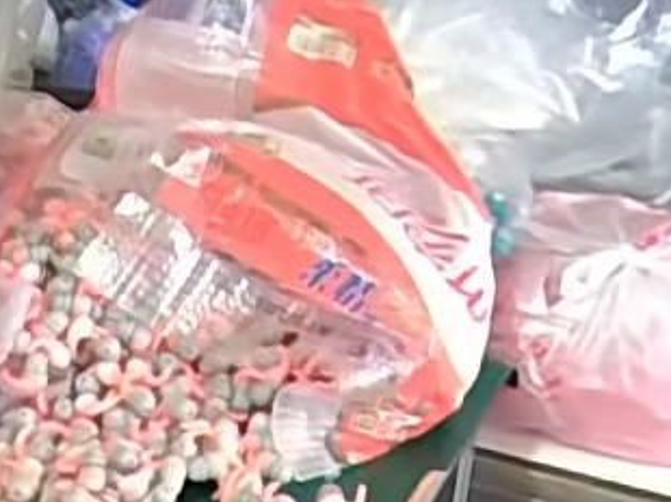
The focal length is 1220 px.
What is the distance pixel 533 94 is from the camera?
1043 mm

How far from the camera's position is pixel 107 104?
0.772m

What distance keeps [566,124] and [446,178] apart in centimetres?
35.6

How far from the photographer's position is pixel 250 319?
0.631 metres

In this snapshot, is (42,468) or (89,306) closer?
(42,468)

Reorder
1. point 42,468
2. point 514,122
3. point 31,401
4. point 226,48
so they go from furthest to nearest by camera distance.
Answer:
point 514,122 > point 226,48 > point 31,401 > point 42,468

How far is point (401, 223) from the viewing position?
2.288 feet

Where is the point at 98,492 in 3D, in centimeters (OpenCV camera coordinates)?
(-10.7, 10.9, 54.6)

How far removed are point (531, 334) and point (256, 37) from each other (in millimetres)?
257

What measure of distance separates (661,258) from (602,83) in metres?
0.284

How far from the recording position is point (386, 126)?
0.749 metres

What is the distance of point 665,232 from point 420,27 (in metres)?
0.293

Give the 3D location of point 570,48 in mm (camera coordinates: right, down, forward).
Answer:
(203, -176, 1074)

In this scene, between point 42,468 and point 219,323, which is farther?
point 219,323

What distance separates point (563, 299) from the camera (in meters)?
0.793

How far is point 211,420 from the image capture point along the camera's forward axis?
60.7 cm

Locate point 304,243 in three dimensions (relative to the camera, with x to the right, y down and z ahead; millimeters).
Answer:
(-17, -4, 644)

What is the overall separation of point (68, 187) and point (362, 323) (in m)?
0.193

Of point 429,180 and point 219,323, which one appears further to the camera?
point 429,180

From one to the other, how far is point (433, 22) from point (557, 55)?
11.8 centimetres

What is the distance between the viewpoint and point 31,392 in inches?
23.77

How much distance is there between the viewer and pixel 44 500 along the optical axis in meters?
0.536

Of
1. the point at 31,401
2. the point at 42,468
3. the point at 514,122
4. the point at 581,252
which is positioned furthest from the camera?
the point at 514,122
